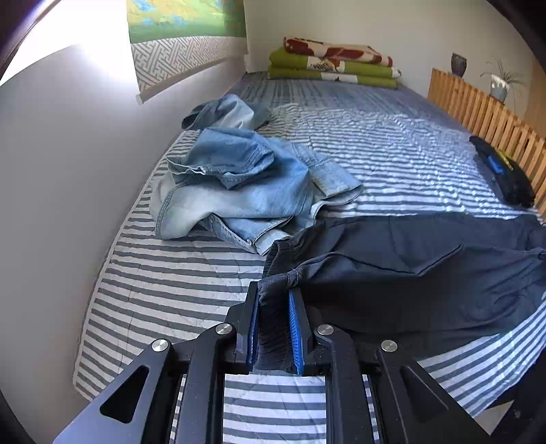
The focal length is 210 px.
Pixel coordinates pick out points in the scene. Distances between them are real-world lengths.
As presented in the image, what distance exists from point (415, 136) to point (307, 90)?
25.11 inches

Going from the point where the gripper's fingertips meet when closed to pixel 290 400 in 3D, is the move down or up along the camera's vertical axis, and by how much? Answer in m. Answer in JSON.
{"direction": "down", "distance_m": 0.166}

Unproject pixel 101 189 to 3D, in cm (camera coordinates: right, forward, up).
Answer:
(-37.9, 33.7, 9.2)

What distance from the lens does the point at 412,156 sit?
0.467m

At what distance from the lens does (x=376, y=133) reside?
0.547 metres

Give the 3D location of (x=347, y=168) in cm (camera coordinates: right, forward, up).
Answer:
(16.6, 43.7, 14.0)

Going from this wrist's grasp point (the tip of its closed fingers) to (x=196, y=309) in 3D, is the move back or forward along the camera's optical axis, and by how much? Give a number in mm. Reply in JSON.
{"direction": "forward", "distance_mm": 141}

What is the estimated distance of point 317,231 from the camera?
299 millimetres

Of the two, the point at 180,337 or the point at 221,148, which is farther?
the point at 221,148

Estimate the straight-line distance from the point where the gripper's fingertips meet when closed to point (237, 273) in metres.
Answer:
0.185

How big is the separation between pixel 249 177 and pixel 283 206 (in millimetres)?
84

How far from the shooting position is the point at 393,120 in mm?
619

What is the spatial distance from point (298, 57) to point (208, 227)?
136.1cm

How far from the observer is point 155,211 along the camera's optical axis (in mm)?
337

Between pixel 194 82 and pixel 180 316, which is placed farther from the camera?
pixel 194 82

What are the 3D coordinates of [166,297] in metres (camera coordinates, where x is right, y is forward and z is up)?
(-0.168, 0.284, -0.104)

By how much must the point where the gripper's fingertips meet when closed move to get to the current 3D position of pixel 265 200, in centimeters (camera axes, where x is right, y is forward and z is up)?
(-1.2, 16.8, 7.8)

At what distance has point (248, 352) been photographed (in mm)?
65

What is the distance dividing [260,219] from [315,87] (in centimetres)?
107.2

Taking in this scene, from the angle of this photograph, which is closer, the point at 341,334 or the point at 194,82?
the point at 341,334

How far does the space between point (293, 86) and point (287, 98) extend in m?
0.287

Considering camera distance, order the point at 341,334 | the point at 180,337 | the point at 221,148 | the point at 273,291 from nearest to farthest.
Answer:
1. the point at 341,334
2. the point at 273,291
3. the point at 180,337
4. the point at 221,148

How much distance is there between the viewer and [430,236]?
29.9 centimetres

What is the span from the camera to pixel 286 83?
41.30 inches

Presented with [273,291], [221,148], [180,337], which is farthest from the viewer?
[221,148]

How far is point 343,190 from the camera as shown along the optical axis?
14.32 inches

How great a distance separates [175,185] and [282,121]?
417 mm
